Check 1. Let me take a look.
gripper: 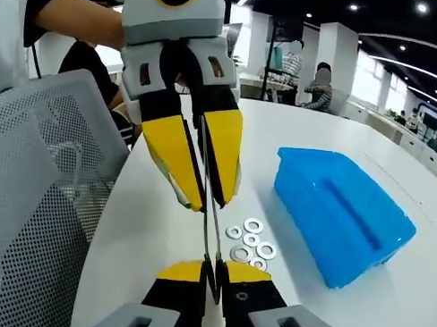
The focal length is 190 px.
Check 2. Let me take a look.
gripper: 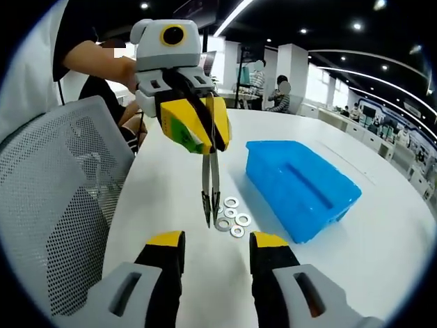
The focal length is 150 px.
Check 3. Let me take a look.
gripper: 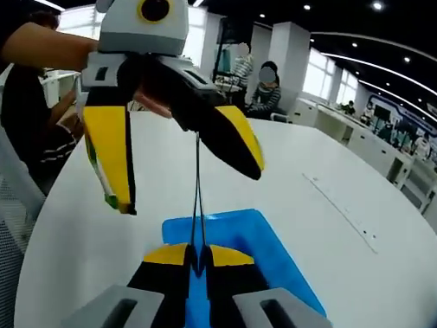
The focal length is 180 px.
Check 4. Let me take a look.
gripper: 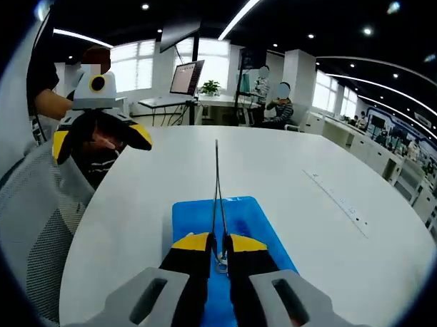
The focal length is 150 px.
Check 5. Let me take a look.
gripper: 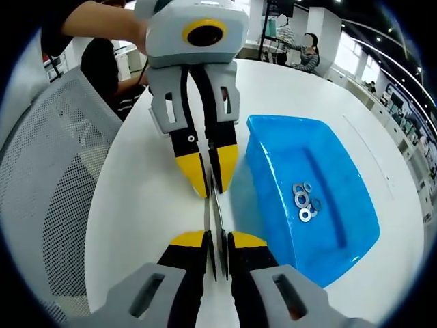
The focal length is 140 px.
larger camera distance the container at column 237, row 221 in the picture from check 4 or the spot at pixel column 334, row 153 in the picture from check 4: the spot at pixel column 334, row 153 in the picture from check 4
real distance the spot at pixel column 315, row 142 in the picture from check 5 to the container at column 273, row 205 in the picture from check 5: 132 mm
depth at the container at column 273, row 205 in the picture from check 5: 107 mm
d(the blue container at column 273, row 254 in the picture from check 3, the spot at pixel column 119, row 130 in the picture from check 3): 197 mm
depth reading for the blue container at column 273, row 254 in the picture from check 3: 186 mm
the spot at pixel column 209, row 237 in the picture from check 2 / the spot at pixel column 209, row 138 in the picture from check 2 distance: 103 mm
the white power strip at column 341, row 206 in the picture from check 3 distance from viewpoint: 356 mm
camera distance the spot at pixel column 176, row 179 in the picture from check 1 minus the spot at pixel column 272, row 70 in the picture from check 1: -1683 mm
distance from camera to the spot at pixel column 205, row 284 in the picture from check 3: 171 mm
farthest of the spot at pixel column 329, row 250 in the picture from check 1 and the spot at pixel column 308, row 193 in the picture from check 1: the spot at pixel column 308, row 193 in the picture from check 1
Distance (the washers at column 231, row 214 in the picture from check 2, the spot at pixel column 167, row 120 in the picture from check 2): 128 mm
